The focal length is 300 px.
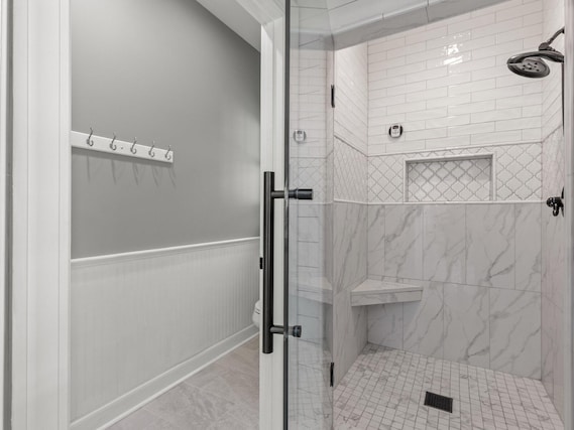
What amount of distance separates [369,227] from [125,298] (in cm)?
176

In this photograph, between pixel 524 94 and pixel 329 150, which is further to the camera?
pixel 524 94

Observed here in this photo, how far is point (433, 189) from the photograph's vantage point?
223 centimetres

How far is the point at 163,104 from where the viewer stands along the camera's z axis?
1.72m

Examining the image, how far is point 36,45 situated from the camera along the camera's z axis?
2.21ft

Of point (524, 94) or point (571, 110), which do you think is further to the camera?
point (524, 94)

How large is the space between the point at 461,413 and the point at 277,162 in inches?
65.2

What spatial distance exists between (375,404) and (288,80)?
1.75m

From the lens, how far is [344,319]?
1933mm

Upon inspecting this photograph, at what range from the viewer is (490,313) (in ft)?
6.47

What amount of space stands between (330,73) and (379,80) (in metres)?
1.62

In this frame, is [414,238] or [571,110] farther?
[414,238]

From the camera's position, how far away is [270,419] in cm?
110

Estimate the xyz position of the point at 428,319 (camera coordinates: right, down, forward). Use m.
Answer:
(1.06, 0.79, 2.18)

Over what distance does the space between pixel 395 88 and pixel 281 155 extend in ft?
5.91

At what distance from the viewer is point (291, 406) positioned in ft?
2.06

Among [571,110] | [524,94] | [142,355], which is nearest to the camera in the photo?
[571,110]

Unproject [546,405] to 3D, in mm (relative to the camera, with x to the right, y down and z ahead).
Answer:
(1428, 1048, 1566)

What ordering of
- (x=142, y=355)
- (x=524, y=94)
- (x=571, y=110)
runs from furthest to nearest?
(x=524, y=94)
(x=142, y=355)
(x=571, y=110)

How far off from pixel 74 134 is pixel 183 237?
0.79 metres

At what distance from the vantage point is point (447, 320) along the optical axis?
2.11m

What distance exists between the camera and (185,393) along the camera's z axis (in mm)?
1683

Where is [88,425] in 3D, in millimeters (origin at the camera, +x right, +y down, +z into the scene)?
(-856, 911, 1312)
